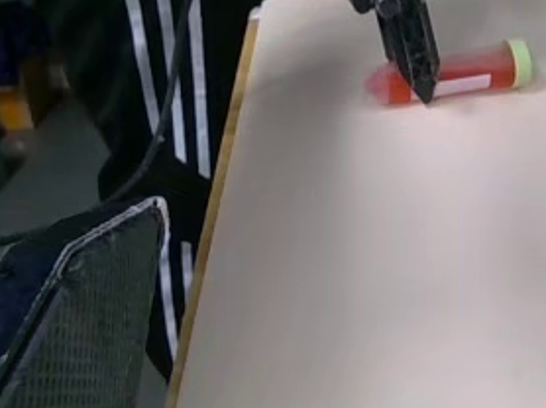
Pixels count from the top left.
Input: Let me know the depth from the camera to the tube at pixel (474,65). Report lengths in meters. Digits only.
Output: 0.519
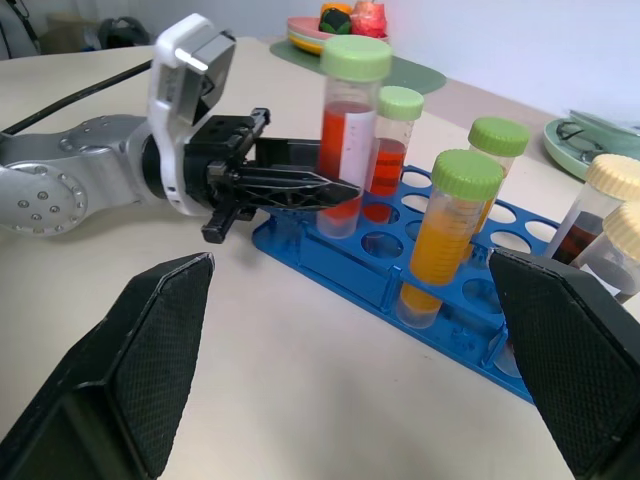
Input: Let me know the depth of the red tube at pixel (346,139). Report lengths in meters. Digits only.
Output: 0.226
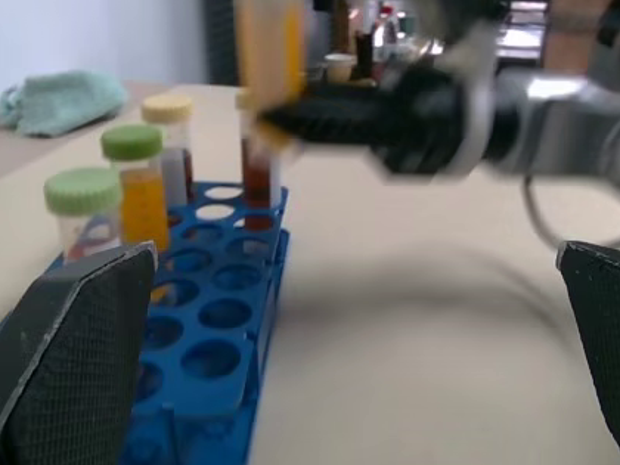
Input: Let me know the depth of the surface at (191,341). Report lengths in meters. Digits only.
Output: 0.275
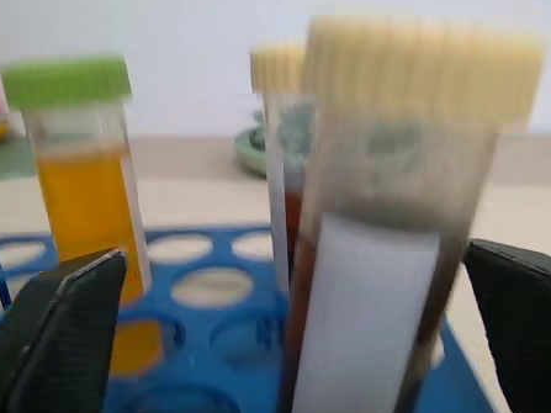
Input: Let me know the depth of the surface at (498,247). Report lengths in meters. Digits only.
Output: 0.087
